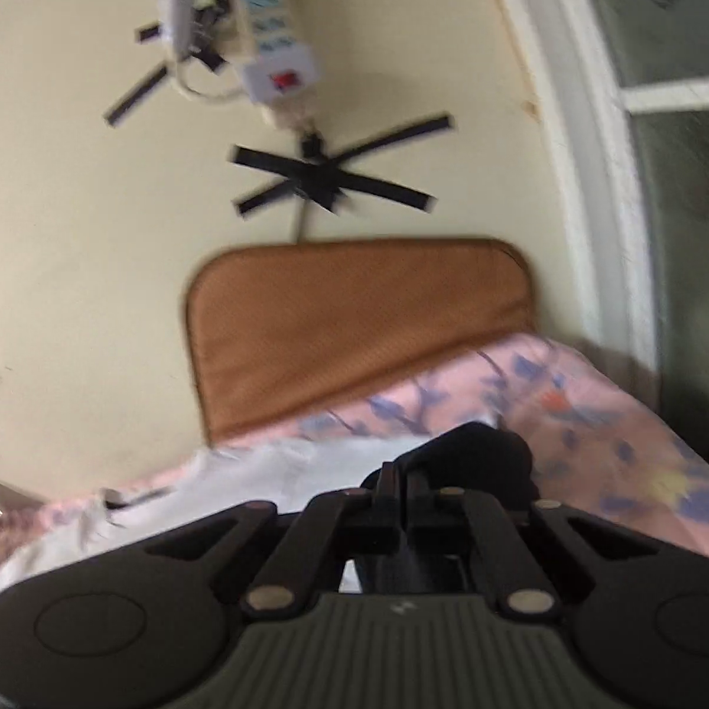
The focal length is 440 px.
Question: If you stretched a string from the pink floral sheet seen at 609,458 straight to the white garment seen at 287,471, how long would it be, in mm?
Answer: I get 281 mm.

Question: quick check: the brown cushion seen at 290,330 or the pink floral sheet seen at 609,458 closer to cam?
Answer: the pink floral sheet

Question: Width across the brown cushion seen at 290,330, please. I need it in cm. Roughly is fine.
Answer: I'd estimate 16 cm.

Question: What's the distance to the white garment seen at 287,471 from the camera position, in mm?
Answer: Depth: 397 mm.

